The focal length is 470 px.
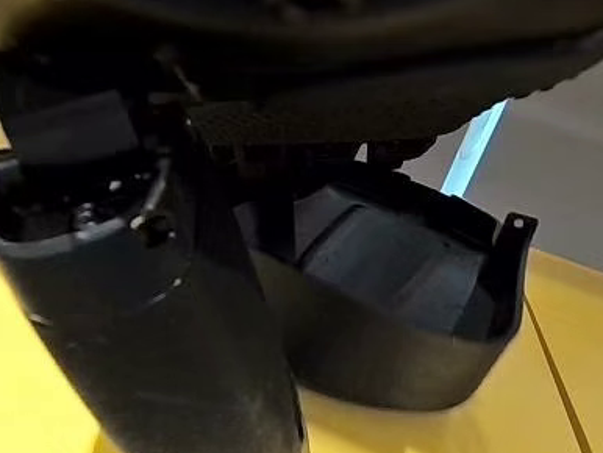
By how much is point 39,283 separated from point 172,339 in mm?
17

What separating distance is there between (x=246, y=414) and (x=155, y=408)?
13 mm

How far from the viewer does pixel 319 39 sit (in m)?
0.055

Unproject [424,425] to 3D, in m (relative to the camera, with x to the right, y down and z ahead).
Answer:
(0.039, 0.063, 0.144)

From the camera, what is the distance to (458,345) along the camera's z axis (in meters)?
0.140

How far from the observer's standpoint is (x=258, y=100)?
0.064 metres

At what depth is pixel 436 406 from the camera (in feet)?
0.496

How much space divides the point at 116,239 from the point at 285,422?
0.138 ft

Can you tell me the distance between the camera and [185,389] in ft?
0.203

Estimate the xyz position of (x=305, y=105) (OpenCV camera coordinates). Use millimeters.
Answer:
(0, -16, 65)

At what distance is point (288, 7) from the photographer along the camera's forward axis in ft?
0.168

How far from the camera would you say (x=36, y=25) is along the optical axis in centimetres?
5.2

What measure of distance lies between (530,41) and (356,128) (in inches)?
0.95

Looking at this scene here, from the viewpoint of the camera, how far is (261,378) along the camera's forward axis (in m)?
0.069

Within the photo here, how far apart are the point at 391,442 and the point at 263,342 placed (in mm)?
83

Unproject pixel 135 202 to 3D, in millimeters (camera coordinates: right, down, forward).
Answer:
(-19, -3, 53)

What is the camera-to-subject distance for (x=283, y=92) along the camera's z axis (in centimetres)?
6.2
